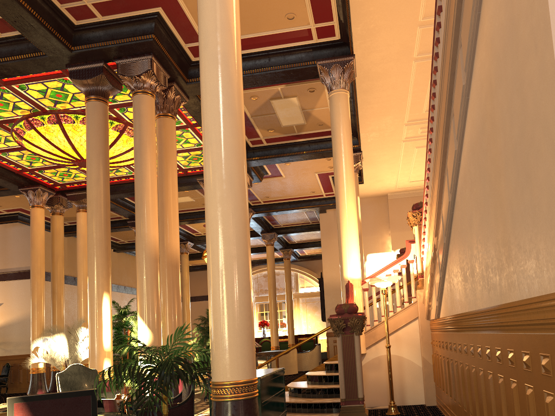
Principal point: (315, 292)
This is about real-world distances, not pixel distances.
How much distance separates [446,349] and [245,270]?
3254 mm

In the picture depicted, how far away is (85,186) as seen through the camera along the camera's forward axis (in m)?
14.0

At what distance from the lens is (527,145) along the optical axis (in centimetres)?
255

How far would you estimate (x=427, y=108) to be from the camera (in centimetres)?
1100

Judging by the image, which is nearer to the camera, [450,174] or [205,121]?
[205,121]

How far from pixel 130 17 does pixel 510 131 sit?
21.8ft

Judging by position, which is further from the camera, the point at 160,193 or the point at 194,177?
the point at 194,177

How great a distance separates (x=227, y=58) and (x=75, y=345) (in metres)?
11.5

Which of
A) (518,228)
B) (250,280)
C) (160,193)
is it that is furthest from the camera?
(160,193)

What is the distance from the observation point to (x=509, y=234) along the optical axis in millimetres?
2977

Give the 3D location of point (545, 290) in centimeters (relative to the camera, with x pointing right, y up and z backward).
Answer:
(119, 1, -243)

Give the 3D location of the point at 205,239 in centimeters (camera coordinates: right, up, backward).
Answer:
(-506, 242, -2163)

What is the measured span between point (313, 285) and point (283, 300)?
2088 mm

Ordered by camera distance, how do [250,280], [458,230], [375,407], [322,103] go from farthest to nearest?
[322,103] → [375,407] → [458,230] → [250,280]

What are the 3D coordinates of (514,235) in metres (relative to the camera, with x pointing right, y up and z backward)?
(1.22, 0.34, -2.88)

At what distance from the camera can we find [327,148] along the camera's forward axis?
12027mm

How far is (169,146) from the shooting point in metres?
8.44

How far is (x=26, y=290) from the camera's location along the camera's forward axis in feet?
55.3

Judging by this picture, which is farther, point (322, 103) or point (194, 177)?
point (194, 177)

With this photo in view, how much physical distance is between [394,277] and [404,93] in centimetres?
536

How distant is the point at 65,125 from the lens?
9.74m

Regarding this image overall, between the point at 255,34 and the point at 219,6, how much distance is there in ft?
14.1

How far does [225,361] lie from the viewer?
11.7ft
